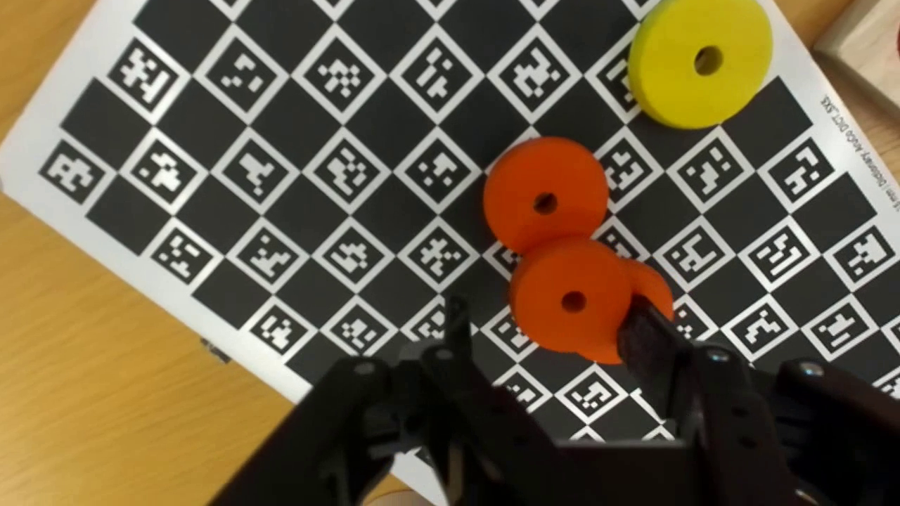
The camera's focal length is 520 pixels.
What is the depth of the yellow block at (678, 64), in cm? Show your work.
Physical size ≈ 3.7 cm
Edges: (628, 64), (770, 64)
Size in the image = 770 - 628 = 142 px
Depth = focal length * physical size / size in the image = 520 * 3.7 / 142 = 13.5 cm
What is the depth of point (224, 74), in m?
0.149
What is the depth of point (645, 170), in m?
0.160
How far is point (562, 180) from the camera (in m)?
0.150
